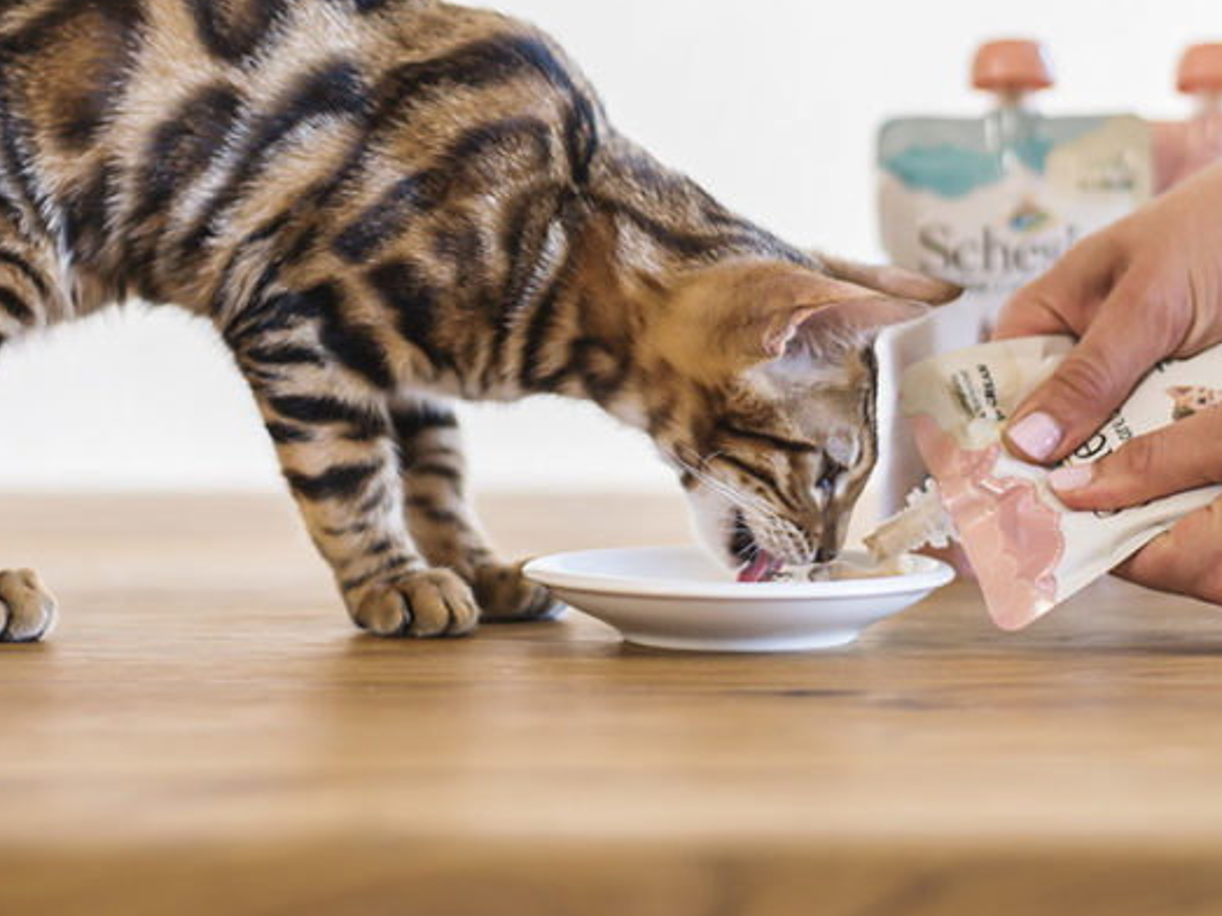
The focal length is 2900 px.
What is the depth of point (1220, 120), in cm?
99.2
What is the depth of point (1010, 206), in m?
0.94
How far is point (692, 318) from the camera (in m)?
0.90
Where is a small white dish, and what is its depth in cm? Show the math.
Position in the image: (723, 601)
Edges: (522, 566), (952, 576)
Size in pixels = sqrt((952 - 522)^2 + (576 - 566)^2) = 430 px
Actual size ≈ 11.4 cm
Depth = focal length * actual size / size in pixels = 2900 * 11.4 / 430 = 76.9 cm
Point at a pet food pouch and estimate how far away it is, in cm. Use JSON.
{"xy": [1017, 487], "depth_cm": 78.9}
